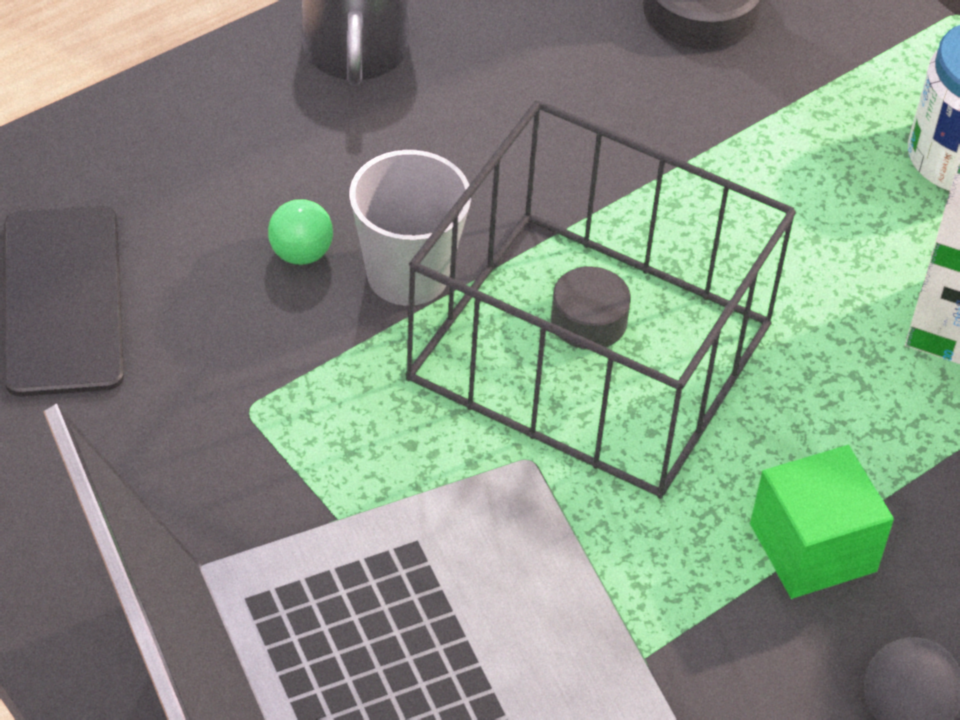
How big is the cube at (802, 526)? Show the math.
Actual span ≈ 8.2 cm
Edge pixels: (759, 540), (882, 501)
Span in the image = √((882 − 759)² + (540 − 501)²) = 129 px
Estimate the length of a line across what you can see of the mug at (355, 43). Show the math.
Actual span ≈ 7.4 cm
Edge pixels: (303, 43), (407, 43)
Span in the image = 407 − 303 = 104 px
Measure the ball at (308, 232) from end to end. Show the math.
Actual span ≈ 4.2 cm
Edge pixels: (268, 232), (332, 232)
Span in the image = 332 − 268 = 64 px
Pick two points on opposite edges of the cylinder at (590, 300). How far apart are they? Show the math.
Actual span ≈ 5.2 cm
Edge pixels: (555, 285), (627, 317)
Span in the image = √((627 − 555)² + (317 − 285)²) = 79 px
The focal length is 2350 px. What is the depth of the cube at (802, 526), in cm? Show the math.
Depth = focal length × actual span / span in the image = 2350 × 8.2 / 129 = 149.4 cm
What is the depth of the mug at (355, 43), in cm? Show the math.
Depth = focal length × actual span / span in the image = 2350 × 7.4 / 104 = 167.2 cm
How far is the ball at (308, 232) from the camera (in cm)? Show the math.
Depth = focal length × actual span / span in the image = 2350 × 4.2 / 64 = 154.2 cm
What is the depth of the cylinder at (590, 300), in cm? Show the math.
Depth = focal length × actual span / span in the image = 2350 × 5.2 / 79 = 154.7 cm
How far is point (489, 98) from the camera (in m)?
1.67
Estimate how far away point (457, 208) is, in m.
1.45
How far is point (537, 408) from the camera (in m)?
1.46
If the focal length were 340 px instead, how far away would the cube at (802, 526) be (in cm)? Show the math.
Depth = focal length × actual span / span in the image = 340 × 8.2 / 129 = 21.6 cm
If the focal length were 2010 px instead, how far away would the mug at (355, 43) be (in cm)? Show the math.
Depth = focal length × actual span / span in the image = 2010 × 7.4 / 104 = 143.0 cm
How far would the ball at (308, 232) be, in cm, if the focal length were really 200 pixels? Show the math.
Depth = focal length × actual span / span in the image = 200 × 4.2 / 64 = 13.1 cm
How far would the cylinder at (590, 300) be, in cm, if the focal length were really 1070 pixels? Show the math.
Depth = focal length × actual span / span in the image = 1070 × 5.2 / 79 = 70.4 cm
